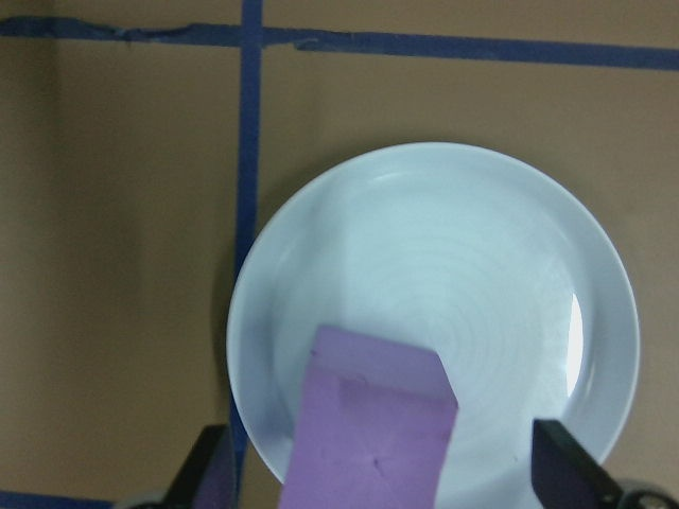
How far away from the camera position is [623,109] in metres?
0.228

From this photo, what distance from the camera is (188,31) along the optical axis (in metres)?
0.232

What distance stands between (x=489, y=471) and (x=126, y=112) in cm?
25.1

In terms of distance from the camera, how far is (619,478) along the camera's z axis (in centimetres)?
24.5

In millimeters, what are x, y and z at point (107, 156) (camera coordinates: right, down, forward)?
(-115, -48, 239)

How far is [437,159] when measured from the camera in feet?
0.717

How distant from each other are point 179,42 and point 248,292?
0.123 metres

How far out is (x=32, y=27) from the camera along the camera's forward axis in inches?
9.21

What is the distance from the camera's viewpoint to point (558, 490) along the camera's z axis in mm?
127

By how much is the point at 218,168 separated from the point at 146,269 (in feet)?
0.204

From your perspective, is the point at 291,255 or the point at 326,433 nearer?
the point at 326,433

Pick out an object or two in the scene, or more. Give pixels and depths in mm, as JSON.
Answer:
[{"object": "purple block", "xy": [371, 435], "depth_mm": 181}, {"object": "pale plate", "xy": [499, 266], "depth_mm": 234}]

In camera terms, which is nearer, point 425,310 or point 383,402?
point 383,402

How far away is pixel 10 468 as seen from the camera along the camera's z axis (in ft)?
0.843

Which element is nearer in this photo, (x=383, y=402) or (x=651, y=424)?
(x=383, y=402)

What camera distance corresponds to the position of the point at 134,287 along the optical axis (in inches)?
9.64

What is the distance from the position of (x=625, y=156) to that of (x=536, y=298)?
0.079 m

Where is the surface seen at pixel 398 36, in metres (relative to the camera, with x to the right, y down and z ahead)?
(0.025, -0.101, 0.229)
